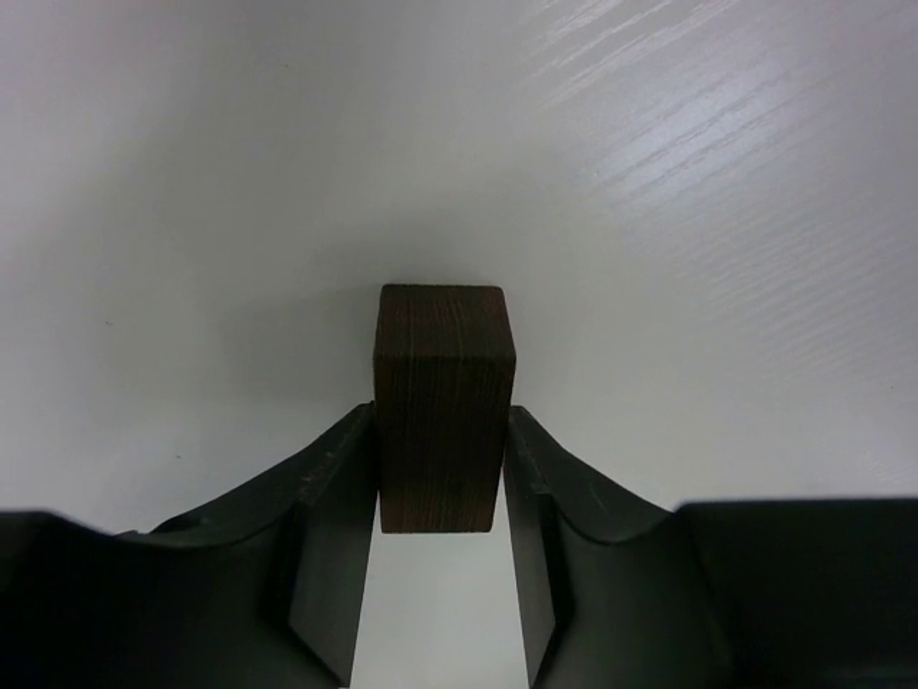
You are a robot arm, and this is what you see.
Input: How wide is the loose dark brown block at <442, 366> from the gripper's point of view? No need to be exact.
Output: Approximately 3 cm.
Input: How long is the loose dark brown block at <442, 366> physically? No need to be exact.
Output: Approximately 6 cm.
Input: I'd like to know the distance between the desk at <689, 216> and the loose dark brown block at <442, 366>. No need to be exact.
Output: Approximately 7 cm.
